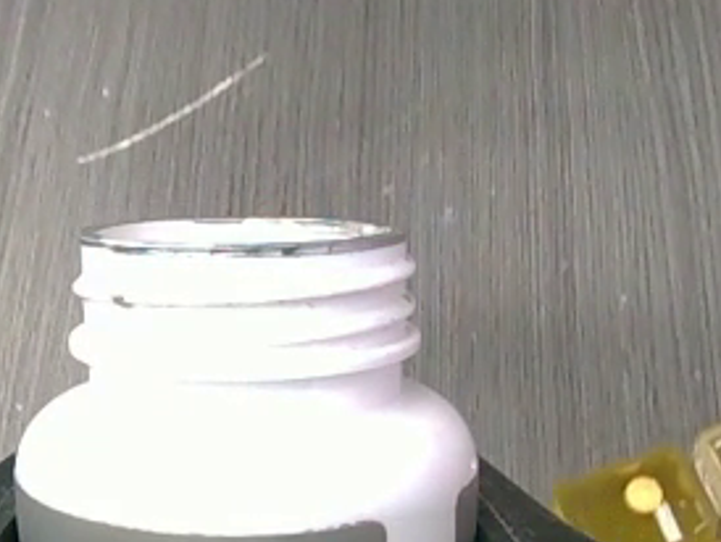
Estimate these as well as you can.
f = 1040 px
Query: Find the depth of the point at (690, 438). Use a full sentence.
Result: From where the picture was taken, the point at (690, 438) is about 31.7 cm away.
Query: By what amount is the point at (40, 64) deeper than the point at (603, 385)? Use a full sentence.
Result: The offset in depth of the point at (40, 64) relative to the point at (603, 385) is 6.5 cm.
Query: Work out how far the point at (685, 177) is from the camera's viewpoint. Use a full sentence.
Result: From the viewpoint of this photo, the point at (685, 177) is 35.8 cm away.
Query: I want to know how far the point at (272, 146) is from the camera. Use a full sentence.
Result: The camera is separated from the point at (272, 146) by 37.0 cm.
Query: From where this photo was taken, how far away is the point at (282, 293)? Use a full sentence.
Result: Along the camera's viewing axis, the point at (282, 293) is 9.4 cm out.
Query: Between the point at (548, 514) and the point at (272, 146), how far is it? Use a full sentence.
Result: A string stretched from the point at (272, 146) to the point at (548, 514) would measure 27.1 cm.
